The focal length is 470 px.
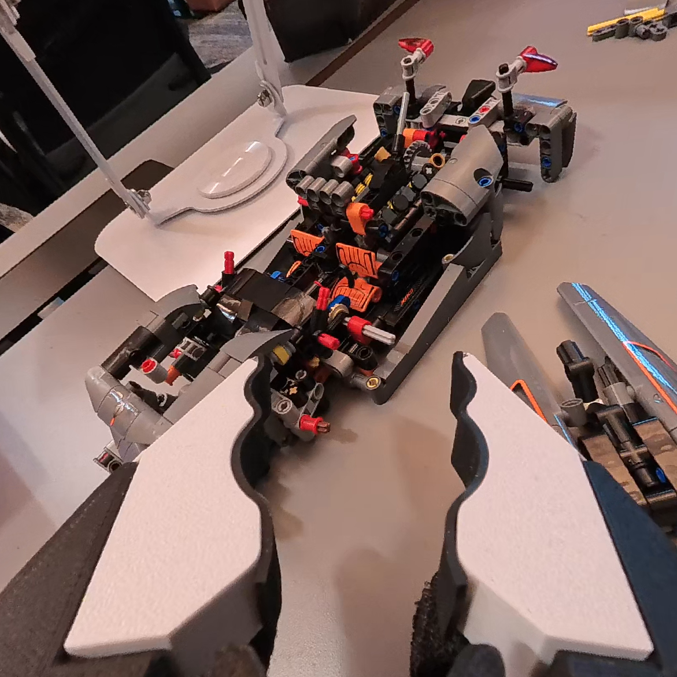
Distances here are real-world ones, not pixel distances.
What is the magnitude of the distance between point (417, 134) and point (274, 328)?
155 mm

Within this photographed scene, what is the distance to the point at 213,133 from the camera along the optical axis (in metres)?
0.462

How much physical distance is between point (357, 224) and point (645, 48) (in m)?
0.232

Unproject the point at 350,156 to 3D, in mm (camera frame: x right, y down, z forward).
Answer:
(8, -95, 272)

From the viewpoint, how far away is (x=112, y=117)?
3.587ft

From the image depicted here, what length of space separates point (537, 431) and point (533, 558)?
35mm

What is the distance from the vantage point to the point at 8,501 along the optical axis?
252 mm

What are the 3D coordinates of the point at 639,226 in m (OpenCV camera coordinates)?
(0.138, -0.049, 0.216)

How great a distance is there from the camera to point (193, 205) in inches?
14.50

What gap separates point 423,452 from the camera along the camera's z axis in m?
0.182

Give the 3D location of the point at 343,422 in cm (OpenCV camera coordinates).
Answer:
(0.3, 3.9, 20.6)

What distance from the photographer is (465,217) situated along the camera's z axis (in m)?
0.204

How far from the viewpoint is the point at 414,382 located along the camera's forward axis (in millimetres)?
206

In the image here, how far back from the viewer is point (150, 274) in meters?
0.340

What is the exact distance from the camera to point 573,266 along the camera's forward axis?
0.706 ft
